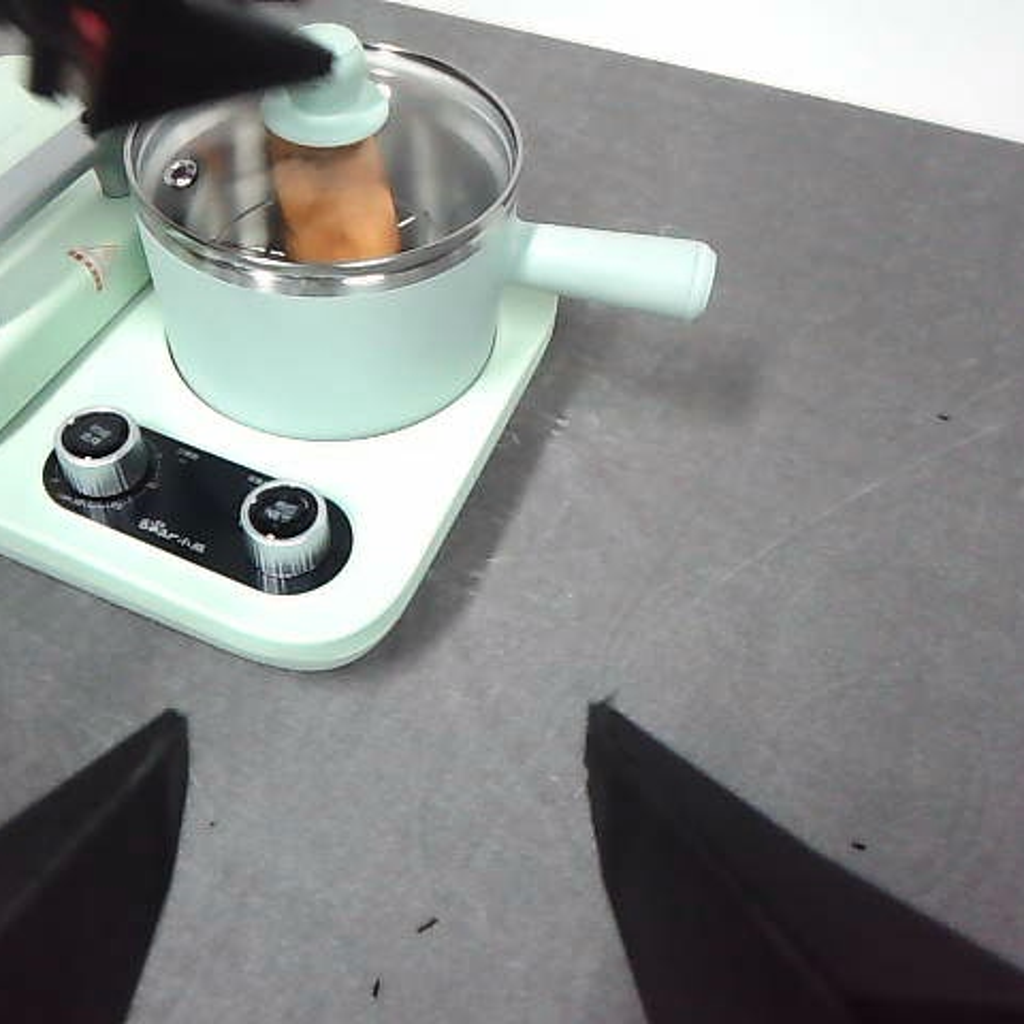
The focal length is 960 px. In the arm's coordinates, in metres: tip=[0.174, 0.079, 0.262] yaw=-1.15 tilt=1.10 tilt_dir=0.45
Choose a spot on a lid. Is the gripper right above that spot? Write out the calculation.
Lid: pixel (199, 165)
Where the gripper would land: below the picture
Gap right in the picture ≈ -0.085 m
Gap up in the picture ≈ 0.321 m
Picture right, in the arm's axes = (cos(yaw), sin(yaw)) = (cos(-1.15), sin(-1.15)) = (0.408, -0.913)
Picture up, in the arm's axes = (-sin(yaw), cos(yaw)) = (0.913, 0.408)
Move = gap right × picture right + gap up × picture up = -0.085 × (0.408, -0.913) + 0.321 × (0.913, 0.408) = (0.258, 0.209) m
Goal = tip + move = (0.174, 0.079) + (0.258, 0.209) = (0.432, 0.288) m
Distance to move = √(0.258² + 0.209²) = 0.332 m
Lined up (within 0.02 m)? 0.332 ≥ 0.02, so no
